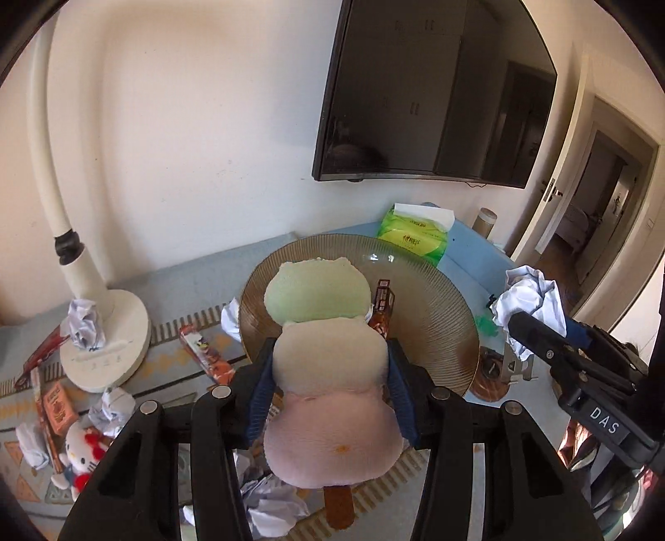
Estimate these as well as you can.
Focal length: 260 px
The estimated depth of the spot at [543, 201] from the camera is 1.12 meters.
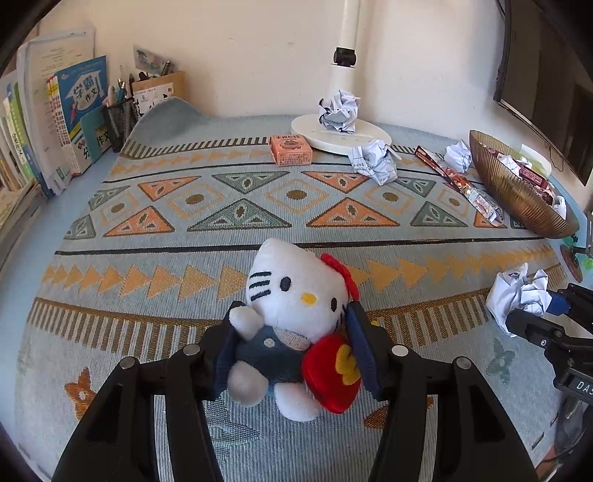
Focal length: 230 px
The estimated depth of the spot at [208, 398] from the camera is 0.06 meters.
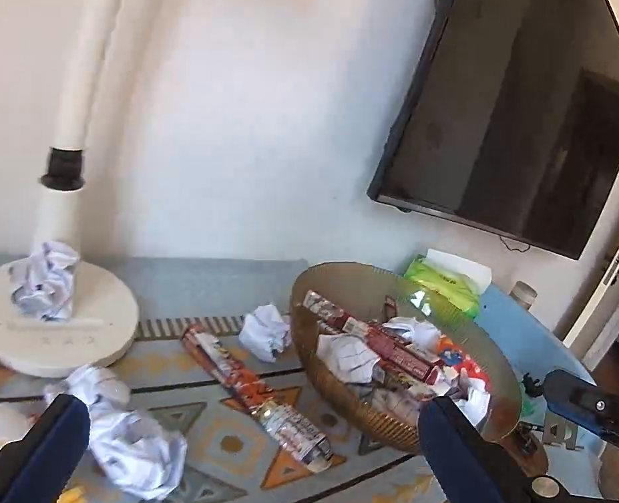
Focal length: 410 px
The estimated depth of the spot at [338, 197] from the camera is 0.57 meters.
